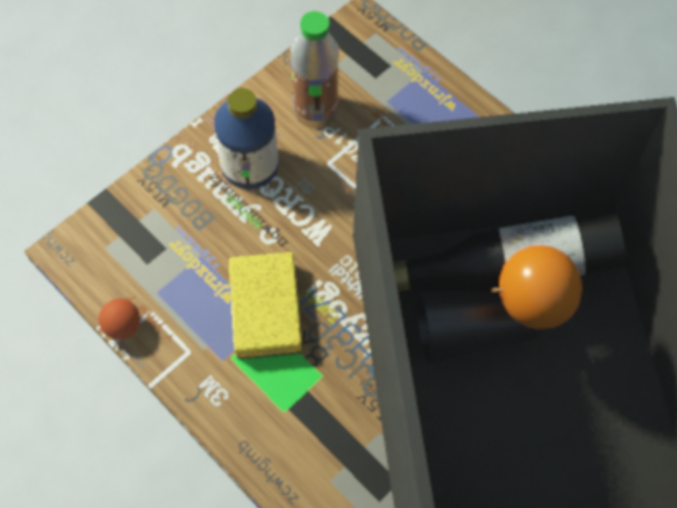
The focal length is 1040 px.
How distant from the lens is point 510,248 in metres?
1.024

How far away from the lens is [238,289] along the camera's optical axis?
108.6 centimetres

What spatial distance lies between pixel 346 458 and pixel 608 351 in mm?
295

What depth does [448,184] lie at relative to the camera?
1.044 m

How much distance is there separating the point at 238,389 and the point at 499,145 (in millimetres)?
361

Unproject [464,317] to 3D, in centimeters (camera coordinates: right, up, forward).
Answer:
(12.5, -6.2, 102.8)

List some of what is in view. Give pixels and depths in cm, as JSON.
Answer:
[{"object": "ball", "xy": [118, 318], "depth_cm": 105.6}, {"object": "bottle", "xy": [246, 140], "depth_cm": 108.2}, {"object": "sponge", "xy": [264, 305], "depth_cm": 107.8}]

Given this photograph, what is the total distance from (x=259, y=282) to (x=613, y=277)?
15.03 inches

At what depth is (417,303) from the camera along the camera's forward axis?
108.5cm

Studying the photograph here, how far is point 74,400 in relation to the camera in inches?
76.57

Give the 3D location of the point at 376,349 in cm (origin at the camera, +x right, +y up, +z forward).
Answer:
(3.7, -9.3, 102.0)

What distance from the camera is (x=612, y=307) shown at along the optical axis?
111.0cm

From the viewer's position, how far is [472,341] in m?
1.033

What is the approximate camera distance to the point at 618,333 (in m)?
1.097
